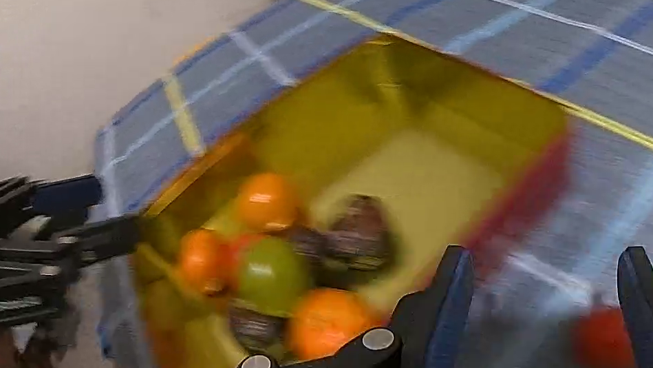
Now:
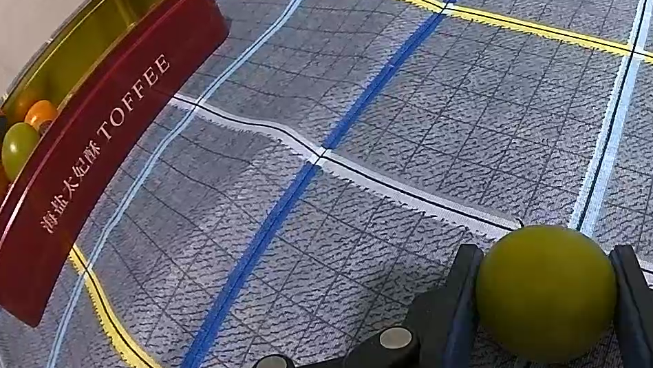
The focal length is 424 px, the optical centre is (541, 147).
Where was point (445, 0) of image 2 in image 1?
out of view
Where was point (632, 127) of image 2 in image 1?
out of view
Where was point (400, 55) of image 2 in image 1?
out of view
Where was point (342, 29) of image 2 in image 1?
out of view
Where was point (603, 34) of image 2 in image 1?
out of view
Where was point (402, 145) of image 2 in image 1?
out of view
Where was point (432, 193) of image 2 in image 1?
out of view
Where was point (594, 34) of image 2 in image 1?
out of view
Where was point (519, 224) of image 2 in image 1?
out of view
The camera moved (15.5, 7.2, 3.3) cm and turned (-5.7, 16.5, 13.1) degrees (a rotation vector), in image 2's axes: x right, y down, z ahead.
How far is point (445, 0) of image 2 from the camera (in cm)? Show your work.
Same point in image 1: out of view, so can't triangulate
Estimated depth ≈ 22.5 cm
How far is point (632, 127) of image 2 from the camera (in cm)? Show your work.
Same point in image 1: out of view, so can't triangulate
Estimated depth ≈ 16.8 cm
